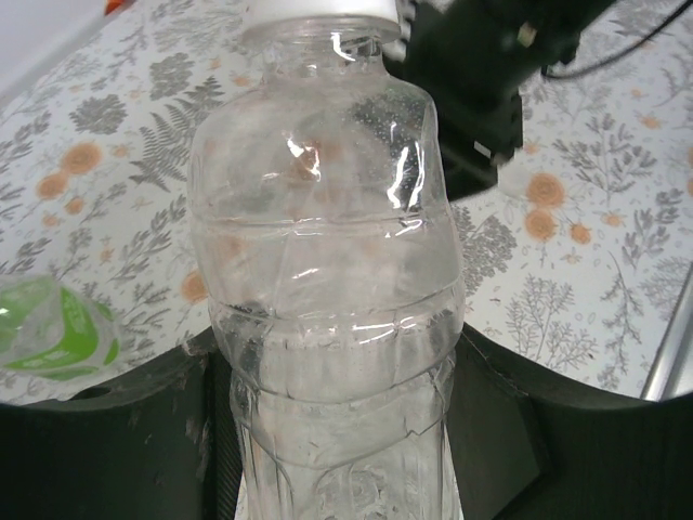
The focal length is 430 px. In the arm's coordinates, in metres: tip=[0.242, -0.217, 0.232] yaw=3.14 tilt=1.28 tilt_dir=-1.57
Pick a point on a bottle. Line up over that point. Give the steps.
Bottle: pixel (328, 251)
Spot straight below the gripper: (346, 314)
Gap right in the image ≈ 0.000 m
Gap up in the image ≈ -0.011 m, after correcting for the viewing angle (in raw pixels, the point is above the landing spot)
Image right, in the arm's axes = (cos(yaw), sin(yaw)) = (cos(3.14), sin(3.14)) = (-1.000, 0.002)
Image up, in the arm's axes = (-sin(yaw), cos(yaw)) = (-0.002, -1.000)
Move = gap right × image right + gap up × image up = 0.000 × (-1.000, 0.002) + (-0.011) × (-0.002, -1.000) = (0.000, 0.011) m
New position = tip + move = (0.242, -0.217) + (0.000, 0.011) = (0.242, -0.206) m
Distance to move = √(0.000² + 0.011²) = 0.011 m
Already lined up (within 0.02 m)? 0.011 < 0.02, so yes
